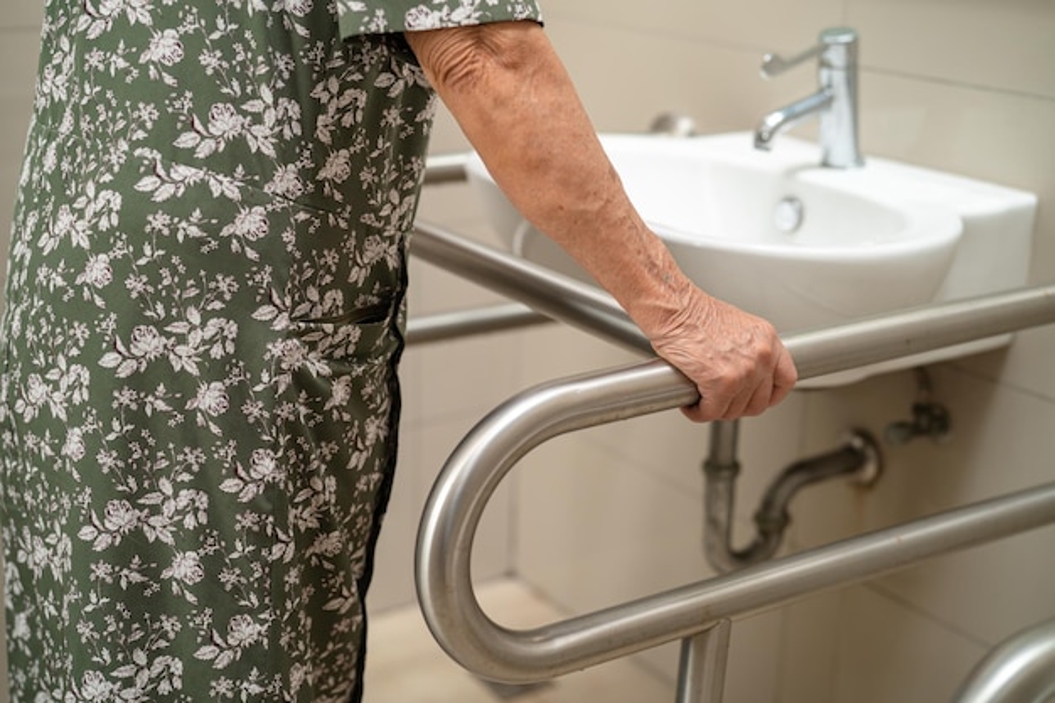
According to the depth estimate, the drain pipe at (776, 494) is 2.14 m from the camera.
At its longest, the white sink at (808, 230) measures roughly 0.52 m.
